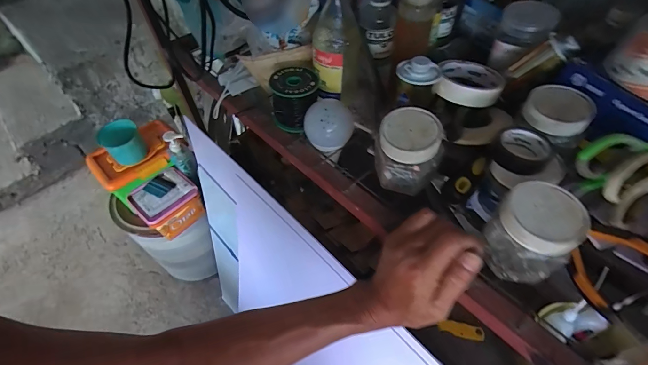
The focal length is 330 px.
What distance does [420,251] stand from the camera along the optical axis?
30.8 centimetres

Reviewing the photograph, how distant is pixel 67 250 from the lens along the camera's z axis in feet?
5.392

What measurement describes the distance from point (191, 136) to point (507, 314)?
817 millimetres

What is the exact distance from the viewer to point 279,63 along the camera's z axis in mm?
496

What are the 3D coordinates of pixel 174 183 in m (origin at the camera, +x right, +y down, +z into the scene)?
(-0.502, 0.004, 1.097)

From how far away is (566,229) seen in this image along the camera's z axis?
0.277 meters

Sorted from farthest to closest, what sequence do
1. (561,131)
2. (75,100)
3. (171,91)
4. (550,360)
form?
(75,100) > (171,91) > (561,131) > (550,360)

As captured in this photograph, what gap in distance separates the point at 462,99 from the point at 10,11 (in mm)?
2547

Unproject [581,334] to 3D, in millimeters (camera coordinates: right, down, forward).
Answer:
(419, 246, 531)

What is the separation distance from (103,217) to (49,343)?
5.581ft

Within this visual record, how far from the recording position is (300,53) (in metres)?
0.491

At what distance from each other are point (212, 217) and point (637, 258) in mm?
1052

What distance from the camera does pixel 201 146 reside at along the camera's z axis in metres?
0.882

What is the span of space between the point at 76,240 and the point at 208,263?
2.687ft

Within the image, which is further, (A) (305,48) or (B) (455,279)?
(A) (305,48)

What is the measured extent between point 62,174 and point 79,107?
1.365 ft

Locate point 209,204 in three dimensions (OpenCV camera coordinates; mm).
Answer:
(-384, 75, 1094)

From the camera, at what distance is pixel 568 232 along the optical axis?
0.276 m

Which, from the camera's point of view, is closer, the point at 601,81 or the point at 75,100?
the point at 601,81

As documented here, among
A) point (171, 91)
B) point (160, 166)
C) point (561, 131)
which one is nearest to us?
point (561, 131)

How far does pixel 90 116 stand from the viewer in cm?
171.1

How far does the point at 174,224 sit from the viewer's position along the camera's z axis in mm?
1083

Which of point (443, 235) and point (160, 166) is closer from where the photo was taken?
point (443, 235)
